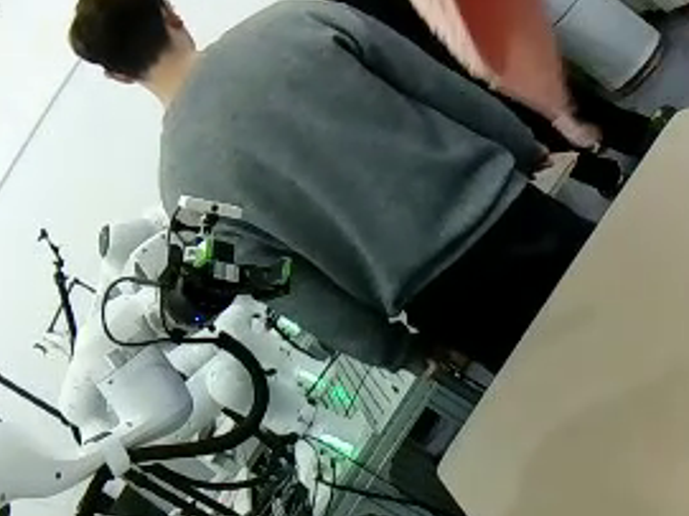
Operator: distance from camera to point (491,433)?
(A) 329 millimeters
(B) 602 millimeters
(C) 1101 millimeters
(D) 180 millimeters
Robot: C
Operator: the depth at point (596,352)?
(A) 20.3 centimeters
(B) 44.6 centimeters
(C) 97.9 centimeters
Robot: C
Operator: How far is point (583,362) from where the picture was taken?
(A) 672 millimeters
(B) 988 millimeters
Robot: B
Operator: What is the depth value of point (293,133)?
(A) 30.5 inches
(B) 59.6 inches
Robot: B
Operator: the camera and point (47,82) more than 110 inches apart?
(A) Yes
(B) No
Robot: A
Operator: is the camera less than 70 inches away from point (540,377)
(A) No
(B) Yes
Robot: B
